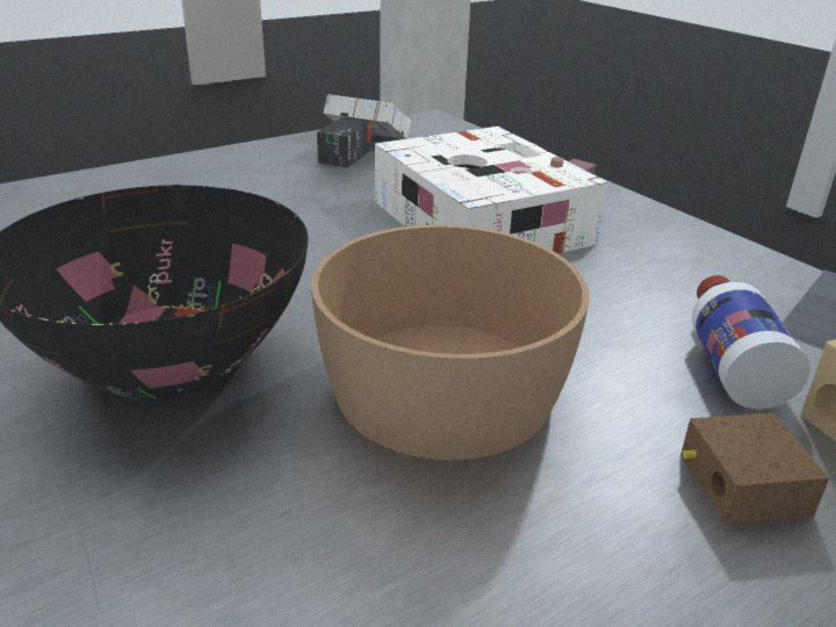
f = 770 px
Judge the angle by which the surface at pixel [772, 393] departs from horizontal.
roughly 90°
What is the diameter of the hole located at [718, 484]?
roughly 16 mm
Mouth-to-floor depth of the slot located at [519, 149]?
roughly 10 mm
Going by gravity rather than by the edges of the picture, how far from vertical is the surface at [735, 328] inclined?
roughly 50°
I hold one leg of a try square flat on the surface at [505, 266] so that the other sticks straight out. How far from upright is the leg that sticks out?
roughly 84°
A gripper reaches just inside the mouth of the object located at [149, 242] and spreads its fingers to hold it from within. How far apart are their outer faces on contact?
roughly 230 mm
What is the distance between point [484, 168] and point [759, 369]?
roughly 358 mm
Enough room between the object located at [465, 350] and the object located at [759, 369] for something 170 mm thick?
no
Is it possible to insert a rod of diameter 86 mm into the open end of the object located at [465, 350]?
yes
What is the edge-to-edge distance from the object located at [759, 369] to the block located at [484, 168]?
roughly 158 mm
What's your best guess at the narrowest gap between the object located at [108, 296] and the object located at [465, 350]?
roughly 12 mm
